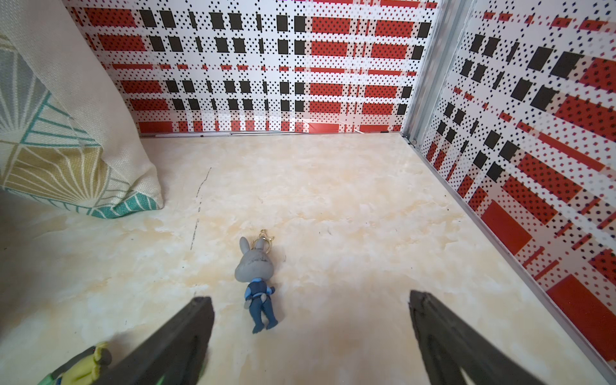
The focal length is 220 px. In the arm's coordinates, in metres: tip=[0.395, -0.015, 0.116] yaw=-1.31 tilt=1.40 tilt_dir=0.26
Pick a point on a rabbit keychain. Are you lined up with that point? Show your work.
Rabbit keychain: at (255, 268)
Where the gripper would land if lowered straight down: below the image
Gap right in the image ≈ -0.050 m
Gap up in the image ≈ 0.072 m
Image right, in the arm's axes = (cos(yaw), sin(yaw)) = (cos(-1.31), sin(-1.31)) = (0.258, -0.966)
Image up, in the arm's axes = (-sin(yaw), cos(yaw)) = (0.966, 0.258)
Move = gap right × image right + gap up × image up = -0.050 × (0.258, -0.966) + 0.072 × (0.966, 0.258) = (0.057, 0.067) m
New position = tip + move = (0.395, -0.015) + (0.057, 0.067) = (0.452, 0.052) m
Distance to move = √(0.057² + 0.067²) = 0.088 m
Lined up (within 0.02 m)? 0.088 ≥ 0.02, so no
